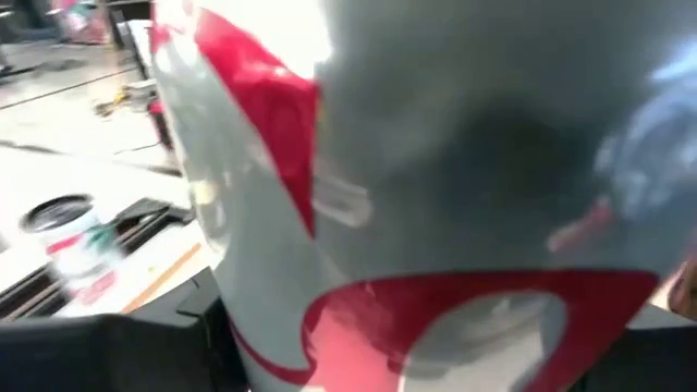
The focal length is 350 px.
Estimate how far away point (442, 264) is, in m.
0.051
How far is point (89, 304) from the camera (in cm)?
35.8
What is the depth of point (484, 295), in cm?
5.2
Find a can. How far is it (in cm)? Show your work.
Location: (63, 223)
Edges: (50, 201), (105, 288)
Size in pixels = sqrt((105 - 50)^2 + (288 - 201)^2) = 103 px
Actual size ≈ 9.8 cm
Distance = focal length * actual size / size in pixels = 350 * 9.8 / 103 = 33.3 cm
